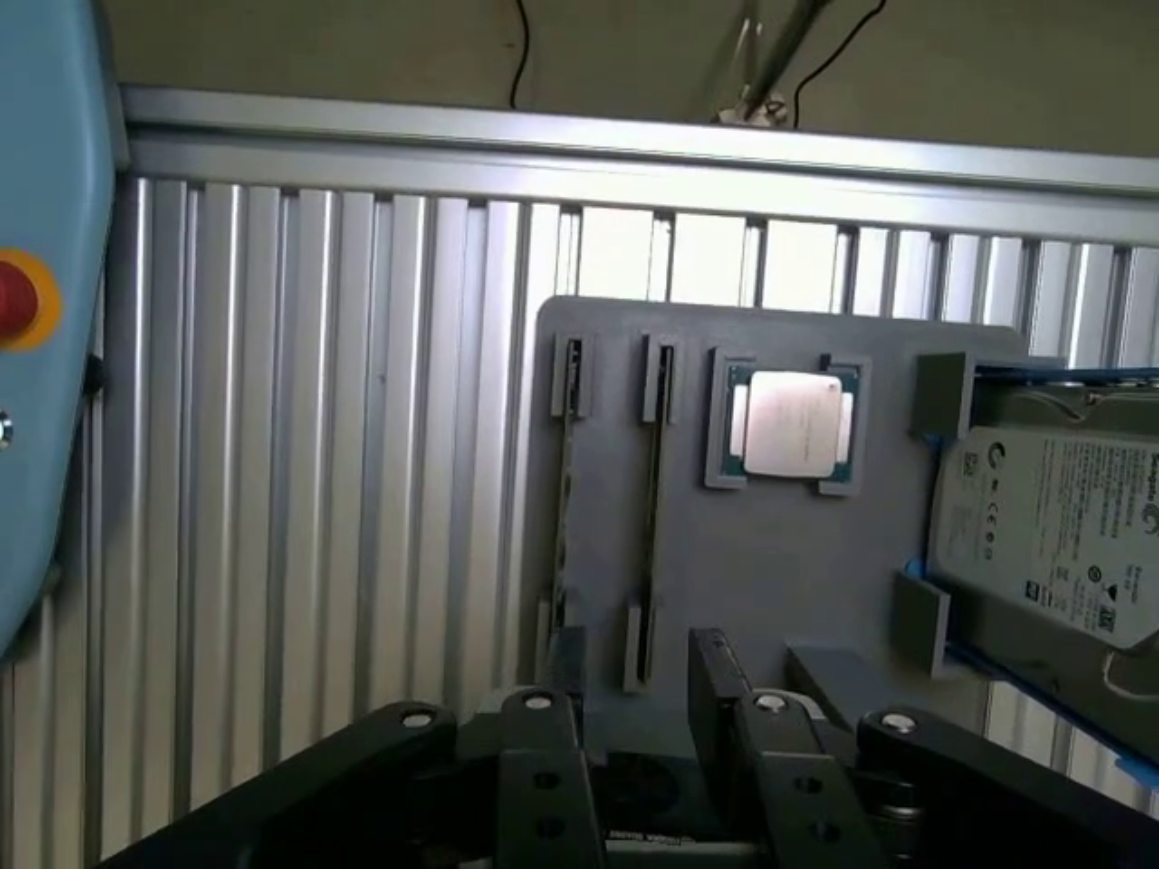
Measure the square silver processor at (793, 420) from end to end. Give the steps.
Real size ≈ 4.3 cm
Opposite edges: (793, 372), (793, 477)
Size in the image = 477 − 372 = 105 px
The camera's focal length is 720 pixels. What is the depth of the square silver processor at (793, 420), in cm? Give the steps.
Distance = focal length × real size / size in the image = 720 × 4.3 / 105 = 29.5 cm
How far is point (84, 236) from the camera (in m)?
0.26
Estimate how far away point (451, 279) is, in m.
0.31
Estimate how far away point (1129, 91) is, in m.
1.12
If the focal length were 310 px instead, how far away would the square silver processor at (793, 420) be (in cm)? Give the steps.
Distance = focal length × real size / size in the image = 310 × 4.3 / 105 = 12.7 cm
